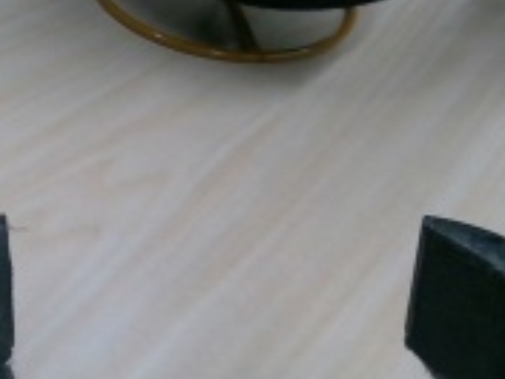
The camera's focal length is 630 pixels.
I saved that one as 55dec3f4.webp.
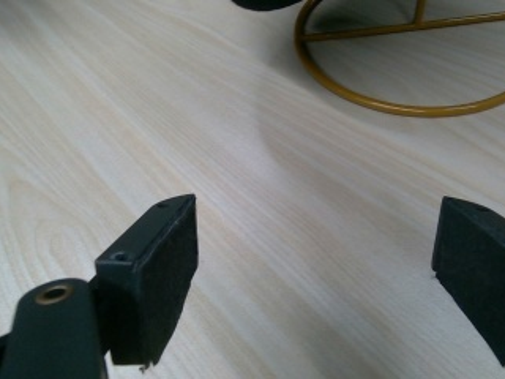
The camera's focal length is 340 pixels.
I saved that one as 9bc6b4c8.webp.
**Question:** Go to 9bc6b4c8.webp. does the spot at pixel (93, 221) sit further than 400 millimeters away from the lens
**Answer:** no

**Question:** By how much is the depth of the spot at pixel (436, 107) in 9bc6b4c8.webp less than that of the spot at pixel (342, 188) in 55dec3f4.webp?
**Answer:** 104 millimeters

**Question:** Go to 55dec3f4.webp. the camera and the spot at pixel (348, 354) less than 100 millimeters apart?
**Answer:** no

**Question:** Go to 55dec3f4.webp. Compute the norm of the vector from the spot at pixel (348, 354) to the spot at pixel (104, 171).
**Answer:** approximately 120 millimeters

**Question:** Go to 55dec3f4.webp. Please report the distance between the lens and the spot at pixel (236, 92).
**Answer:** approximately 314 millimeters

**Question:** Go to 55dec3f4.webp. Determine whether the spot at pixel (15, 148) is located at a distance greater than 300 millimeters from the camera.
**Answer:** no

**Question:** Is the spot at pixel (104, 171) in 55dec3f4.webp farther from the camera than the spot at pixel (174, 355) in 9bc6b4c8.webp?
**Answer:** yes

